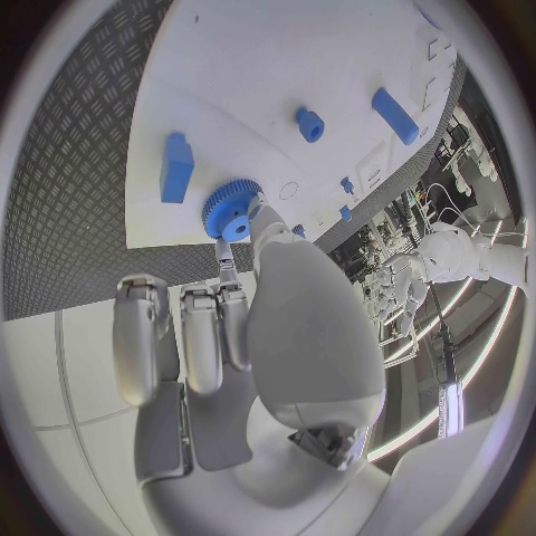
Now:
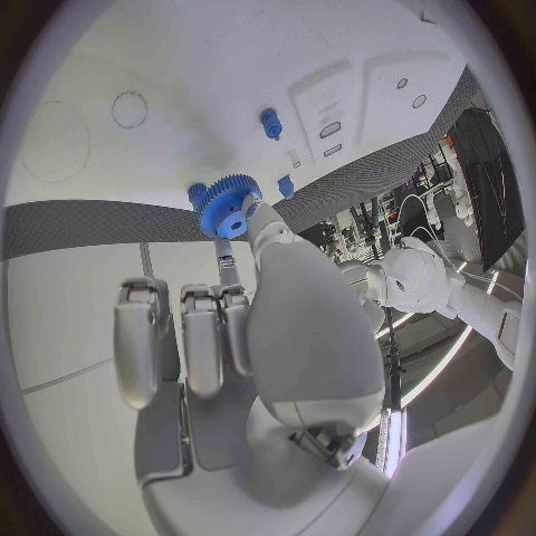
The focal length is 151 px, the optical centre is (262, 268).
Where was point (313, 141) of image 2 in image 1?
[364, 183]
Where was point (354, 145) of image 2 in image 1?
[386, 172]
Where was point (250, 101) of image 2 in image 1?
[338, 175]
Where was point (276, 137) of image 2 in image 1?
[351, 192]
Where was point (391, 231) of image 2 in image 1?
[425, 213]
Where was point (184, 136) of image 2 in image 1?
[304, 199]
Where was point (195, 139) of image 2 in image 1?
[308, 199]
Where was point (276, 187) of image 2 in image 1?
[338, 213]
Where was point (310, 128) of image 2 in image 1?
[363, 178]
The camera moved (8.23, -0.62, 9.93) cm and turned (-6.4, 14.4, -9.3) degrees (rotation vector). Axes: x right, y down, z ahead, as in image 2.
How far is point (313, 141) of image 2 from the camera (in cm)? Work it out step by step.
Same point in image 1: (364, 183)
Lens distortion: too large to triangulate
Estimated depth ≈ 13.7 cm
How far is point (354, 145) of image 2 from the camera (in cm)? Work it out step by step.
Same point in image 1: (386, 172)
Lens distortion: too large to triangulate
Estimated depth ≈ 16.0 cm
